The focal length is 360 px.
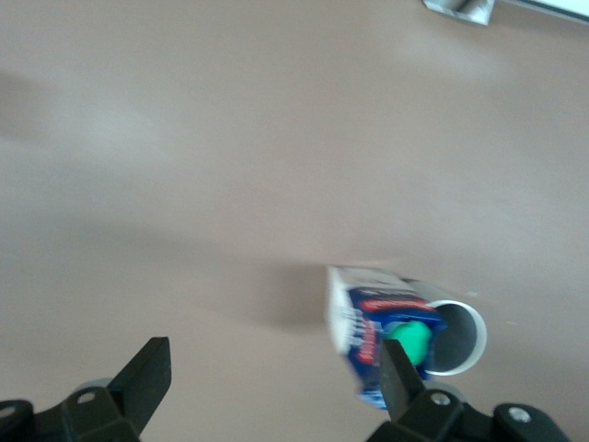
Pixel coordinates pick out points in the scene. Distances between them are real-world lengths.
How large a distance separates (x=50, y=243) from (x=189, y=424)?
0.974 feet

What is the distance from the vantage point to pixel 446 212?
45.9cm

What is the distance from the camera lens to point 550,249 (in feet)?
1.53

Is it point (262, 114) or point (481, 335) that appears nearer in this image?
point (481, 335)

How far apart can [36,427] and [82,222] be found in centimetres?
40.2

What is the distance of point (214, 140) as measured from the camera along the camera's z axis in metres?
0.44

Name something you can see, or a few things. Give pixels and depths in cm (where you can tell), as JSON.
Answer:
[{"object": "carton", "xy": [369, 335], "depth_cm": 29.3}, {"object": "cup", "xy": [456, 335]}]

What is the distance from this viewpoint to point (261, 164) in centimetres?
44.6

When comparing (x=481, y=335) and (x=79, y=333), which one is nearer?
(x=481, y=335)

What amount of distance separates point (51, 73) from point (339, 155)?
0.36m

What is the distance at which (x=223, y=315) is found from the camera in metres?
0.46

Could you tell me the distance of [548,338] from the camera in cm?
48.0

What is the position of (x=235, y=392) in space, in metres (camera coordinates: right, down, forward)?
(-0.083, 0.223, 0.473)

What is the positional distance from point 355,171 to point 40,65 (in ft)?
1.32

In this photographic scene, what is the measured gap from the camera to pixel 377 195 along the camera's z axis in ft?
1.49

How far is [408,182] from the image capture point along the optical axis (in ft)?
1.49

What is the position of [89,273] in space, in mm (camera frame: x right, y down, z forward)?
(-265, 61, 452)
